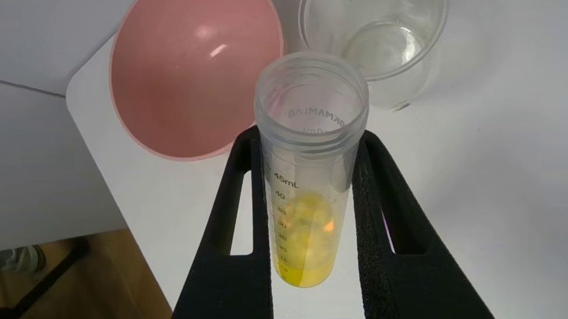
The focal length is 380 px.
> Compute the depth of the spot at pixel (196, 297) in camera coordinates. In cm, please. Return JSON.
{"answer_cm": 7.1}
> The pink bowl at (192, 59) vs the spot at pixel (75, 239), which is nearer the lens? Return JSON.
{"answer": "pink bowl at (192, 59)"}
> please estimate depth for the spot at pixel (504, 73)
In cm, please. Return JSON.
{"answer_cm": 28.2}
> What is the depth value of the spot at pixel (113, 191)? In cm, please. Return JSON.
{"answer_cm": 39.3}
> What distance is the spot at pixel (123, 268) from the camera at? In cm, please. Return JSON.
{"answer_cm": 133.4}
